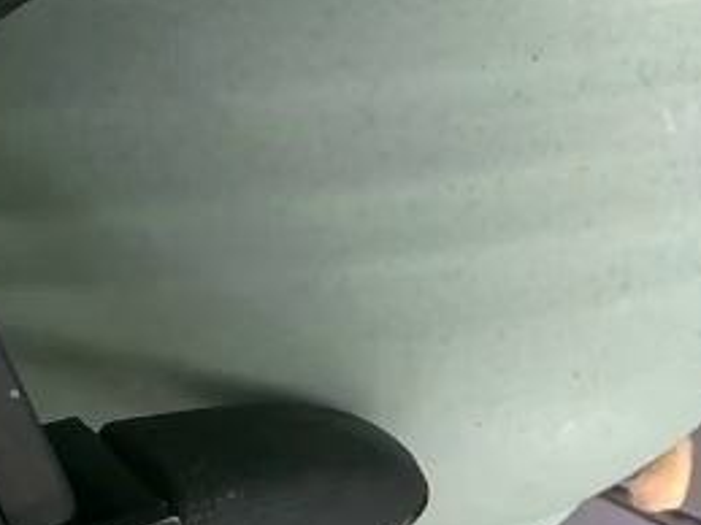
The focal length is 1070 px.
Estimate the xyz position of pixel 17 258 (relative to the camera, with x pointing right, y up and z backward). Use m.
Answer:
(-0.028, 0.001, -0.092)

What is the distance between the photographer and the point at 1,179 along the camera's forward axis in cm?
8.8

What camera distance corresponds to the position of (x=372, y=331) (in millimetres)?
95

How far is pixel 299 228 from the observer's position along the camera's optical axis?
0.292 ft

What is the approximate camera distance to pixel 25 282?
0.305 ft

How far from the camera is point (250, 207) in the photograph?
0.288 feet

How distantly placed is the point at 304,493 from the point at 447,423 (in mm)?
19

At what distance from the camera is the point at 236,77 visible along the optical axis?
0.270 feet

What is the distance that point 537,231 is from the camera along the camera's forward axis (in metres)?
0.093

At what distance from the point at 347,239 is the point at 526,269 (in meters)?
0.017

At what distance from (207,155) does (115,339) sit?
2.0 cm

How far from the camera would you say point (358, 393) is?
98 millimetres

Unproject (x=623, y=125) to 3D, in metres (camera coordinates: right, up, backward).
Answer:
(0.024, 0.012, -0.089)

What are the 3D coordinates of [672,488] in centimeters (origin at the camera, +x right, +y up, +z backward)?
(32.5, -22.7, -106.4)

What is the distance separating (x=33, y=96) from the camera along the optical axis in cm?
8.4

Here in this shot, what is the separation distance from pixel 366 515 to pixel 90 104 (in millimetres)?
41
